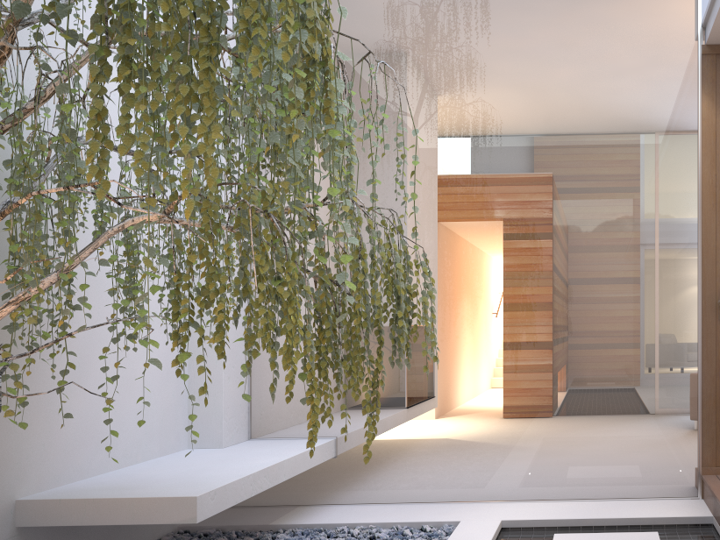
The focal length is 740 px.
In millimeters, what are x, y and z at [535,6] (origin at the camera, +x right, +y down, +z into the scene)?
(952, -1516, 4269)

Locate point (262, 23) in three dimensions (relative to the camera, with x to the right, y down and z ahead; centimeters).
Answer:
(-17, -45, 151)

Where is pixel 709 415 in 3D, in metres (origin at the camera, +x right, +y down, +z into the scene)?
(1.91, 0.80, 3.76)

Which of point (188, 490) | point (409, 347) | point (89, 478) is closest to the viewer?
point (409, 347)

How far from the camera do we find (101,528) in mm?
3691

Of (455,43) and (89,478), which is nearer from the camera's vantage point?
(89,478)

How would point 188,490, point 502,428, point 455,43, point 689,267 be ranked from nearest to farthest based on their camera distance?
point 188,490 < point 689,267 < point 502,428 < point 455,43

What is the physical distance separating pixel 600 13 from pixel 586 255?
4.56 feet

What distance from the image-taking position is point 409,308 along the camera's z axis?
2367 mm

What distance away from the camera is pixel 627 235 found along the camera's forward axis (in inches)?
157

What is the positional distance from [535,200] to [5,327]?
2.48 meters

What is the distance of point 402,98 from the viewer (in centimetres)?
446

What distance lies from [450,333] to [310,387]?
2140 mm

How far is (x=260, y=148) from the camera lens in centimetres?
226

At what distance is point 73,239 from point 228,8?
645mm

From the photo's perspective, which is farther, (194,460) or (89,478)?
(194,460)

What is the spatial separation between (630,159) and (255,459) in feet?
8.23

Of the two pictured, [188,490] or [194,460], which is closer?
[188,490]

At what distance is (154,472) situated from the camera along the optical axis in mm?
3674

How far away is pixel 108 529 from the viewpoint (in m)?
3.73

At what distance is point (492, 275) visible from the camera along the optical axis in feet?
13.8

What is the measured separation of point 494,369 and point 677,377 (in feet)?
3.45

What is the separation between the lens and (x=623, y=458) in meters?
3.90
